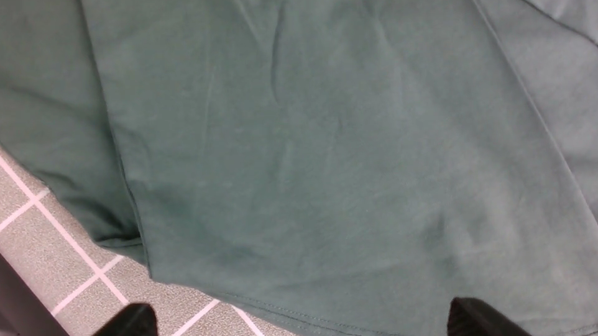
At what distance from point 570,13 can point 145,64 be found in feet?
0.696

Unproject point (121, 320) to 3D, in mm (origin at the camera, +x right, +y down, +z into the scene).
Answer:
(-33, 28, 102)

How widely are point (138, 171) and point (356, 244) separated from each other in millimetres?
113

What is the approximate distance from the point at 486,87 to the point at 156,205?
171mm

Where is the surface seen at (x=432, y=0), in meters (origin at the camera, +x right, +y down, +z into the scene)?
(0.066, -0.082, 0.283)

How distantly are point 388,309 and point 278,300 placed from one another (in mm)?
55

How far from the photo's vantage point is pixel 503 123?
284 mm

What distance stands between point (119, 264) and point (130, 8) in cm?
12.7

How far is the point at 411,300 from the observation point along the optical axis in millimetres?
281

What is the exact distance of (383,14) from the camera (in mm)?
282

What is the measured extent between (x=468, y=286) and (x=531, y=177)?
0.205 ft

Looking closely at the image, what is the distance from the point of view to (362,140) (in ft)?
0.924

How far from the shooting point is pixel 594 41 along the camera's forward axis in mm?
290

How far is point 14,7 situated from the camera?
0.920 ft

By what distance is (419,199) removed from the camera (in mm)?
283

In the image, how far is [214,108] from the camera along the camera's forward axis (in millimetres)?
279

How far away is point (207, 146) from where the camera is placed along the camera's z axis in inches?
10.96

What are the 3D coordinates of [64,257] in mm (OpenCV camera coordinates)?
(-118, 45, 280)
